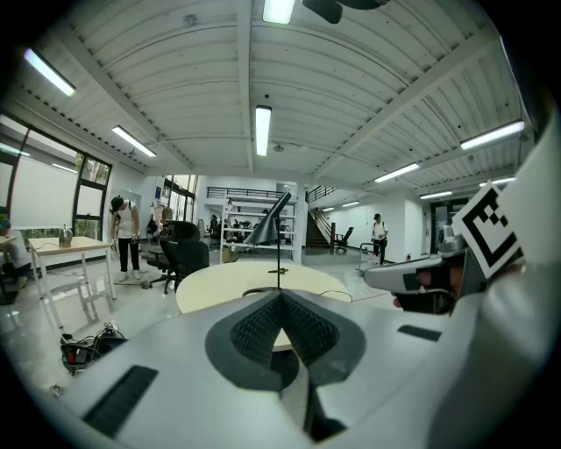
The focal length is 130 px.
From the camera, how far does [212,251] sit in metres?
3.759

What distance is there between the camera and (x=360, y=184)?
180.37 inches

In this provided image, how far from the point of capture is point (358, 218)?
19.093ft

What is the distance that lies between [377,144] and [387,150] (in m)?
0.396

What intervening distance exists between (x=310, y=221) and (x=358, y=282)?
286.4 centimetres

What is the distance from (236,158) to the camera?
328.6 centimetres

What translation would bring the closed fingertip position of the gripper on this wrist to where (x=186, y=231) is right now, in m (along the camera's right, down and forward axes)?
(-0.756, -0.001, 0.824)

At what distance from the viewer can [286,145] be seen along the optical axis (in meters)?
2.652

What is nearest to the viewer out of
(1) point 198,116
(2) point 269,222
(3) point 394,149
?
(2) point 269,222

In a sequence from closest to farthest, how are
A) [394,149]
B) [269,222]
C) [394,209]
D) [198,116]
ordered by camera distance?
[269,222]
[198,116]
[394,149]
[394,209]

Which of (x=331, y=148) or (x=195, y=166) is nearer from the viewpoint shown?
(x=331, y=148)

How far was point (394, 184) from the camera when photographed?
3948 mm

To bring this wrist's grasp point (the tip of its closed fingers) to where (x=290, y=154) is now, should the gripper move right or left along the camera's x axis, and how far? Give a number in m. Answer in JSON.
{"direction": "right", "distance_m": 0.256}

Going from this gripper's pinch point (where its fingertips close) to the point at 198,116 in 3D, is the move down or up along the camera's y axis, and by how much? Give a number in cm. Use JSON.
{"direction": "up", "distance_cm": 192.0}

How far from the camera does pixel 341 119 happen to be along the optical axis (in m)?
1.778

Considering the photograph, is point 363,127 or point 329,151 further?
point 329,151

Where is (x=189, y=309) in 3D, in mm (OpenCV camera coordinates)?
(-379, 356, 439)

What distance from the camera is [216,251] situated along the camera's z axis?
380.2 cm

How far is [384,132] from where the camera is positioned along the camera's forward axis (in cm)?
180.8

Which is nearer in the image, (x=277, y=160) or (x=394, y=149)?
(x=394, y=149)

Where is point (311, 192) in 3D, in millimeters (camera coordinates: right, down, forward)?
(1534, -1558, 6270)

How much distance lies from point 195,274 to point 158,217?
16.326ft

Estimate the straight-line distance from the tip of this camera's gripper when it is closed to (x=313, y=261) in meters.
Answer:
4.444

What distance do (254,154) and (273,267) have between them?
300.3 centimetres

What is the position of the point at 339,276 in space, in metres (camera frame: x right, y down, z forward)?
(1.552, 1.363, 3.167)

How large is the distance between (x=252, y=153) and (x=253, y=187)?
2.840 metres

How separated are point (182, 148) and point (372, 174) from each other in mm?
5485
